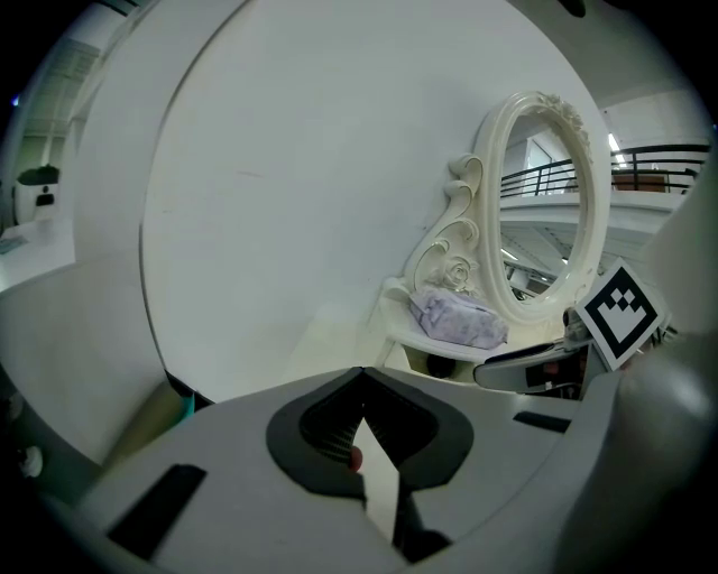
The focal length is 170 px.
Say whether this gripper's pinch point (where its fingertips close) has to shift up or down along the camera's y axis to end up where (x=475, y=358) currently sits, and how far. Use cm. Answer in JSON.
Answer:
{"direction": "down", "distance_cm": 5.9}

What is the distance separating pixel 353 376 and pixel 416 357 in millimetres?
184

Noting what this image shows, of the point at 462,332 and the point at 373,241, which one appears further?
the point at 373,241

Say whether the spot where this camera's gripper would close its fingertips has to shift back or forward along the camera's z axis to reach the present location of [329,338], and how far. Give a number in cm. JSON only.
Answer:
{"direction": "forward", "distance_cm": 19.6}

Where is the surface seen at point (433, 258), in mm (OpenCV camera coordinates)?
(138, -52, 304)

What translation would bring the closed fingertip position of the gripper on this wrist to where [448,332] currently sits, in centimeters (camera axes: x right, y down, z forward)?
(11.8, 1.4, 11.5)

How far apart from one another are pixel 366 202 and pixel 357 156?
0.09 m

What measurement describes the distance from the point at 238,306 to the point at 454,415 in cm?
47.8

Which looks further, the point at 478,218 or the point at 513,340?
the point at 513,340

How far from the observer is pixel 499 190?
24.9 cm

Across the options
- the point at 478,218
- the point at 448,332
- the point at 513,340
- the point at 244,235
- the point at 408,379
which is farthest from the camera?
the point at 513,340

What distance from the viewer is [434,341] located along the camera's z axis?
227mm

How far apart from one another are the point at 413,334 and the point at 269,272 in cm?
31.8

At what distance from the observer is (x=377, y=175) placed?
0.960ft

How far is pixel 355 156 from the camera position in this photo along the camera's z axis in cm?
28.0

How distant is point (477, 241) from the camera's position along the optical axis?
11.36 inches

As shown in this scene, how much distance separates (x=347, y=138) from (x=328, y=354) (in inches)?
15.83

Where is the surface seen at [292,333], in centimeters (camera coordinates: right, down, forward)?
(-17.0, 11.9, 39.8)

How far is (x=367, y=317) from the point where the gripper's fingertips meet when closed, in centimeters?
27.3

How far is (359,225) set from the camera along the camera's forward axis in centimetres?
32.3

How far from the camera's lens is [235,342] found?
0.41 m

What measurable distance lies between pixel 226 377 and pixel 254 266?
456 millimetres

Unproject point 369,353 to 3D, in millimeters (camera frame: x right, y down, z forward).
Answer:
(16, 121, 289)

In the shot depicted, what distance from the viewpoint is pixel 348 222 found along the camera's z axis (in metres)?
0.32

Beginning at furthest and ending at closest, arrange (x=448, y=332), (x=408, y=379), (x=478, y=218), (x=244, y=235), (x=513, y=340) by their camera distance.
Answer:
(x=513, y=340) → (x=244, y=235) → (x=478, y=218) → (x=448, y=332) → (x=408, y=379)

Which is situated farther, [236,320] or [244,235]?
[236,320]

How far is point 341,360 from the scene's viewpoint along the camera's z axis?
0.26 metres
